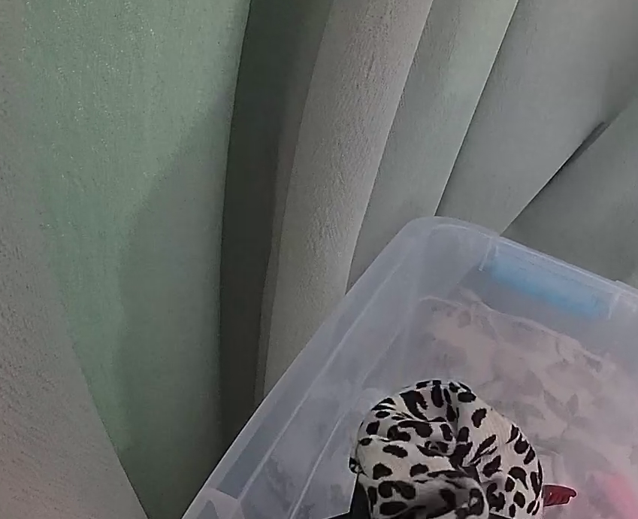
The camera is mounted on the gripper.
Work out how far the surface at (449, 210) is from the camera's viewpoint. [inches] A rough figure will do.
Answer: The depth is 15 in.
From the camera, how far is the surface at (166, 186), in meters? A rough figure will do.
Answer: The depth is 0.23 m.
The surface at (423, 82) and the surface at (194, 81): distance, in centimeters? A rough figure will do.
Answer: Around 13 cm, point to point.
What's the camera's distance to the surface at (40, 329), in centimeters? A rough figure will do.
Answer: Roughly 11 cm.
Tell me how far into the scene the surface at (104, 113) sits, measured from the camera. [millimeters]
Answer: 186 mm or so.
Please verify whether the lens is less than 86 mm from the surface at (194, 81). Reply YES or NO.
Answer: NO.
